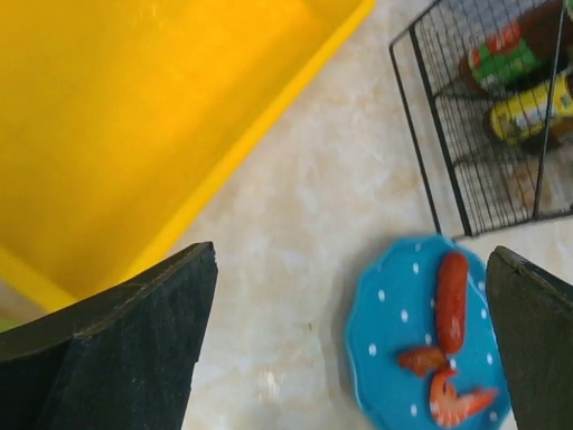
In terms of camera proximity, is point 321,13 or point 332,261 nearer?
point 332,261

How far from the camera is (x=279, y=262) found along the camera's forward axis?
402 millimetres

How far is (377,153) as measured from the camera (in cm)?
47.4

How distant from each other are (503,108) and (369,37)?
0.527ft

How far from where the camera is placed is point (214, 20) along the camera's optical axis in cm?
43.0

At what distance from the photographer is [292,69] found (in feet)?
1.434

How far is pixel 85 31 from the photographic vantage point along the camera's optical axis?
1.248 ft

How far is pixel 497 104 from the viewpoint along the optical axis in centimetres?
48.3

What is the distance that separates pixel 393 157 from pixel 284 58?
0.472 feet

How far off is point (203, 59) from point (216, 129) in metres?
0.063

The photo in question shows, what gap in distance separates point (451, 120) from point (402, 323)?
23.4 cm

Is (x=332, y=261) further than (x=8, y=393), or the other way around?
(x=332, y=261)

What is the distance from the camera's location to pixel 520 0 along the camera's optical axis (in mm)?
578

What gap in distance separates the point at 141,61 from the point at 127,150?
78 mm

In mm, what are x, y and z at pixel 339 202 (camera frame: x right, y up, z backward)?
(50, 12, -440)

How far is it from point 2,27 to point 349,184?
29.2 centimetres

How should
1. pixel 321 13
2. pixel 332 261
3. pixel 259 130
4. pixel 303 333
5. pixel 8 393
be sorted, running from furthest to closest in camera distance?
pixel 321 13
pixel 332 261
pixel 303 333
pixel 259 130
pixel 8 393

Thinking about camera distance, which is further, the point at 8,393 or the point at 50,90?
the point at 50,90

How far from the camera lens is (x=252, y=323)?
381mm

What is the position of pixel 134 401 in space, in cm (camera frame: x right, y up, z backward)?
(-2.9, -3.7, -10.1)

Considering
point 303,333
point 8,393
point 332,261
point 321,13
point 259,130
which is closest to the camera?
point 8,393

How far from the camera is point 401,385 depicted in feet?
1.338

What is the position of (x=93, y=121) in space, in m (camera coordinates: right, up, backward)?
(-0.139, 0.068, -0.367)
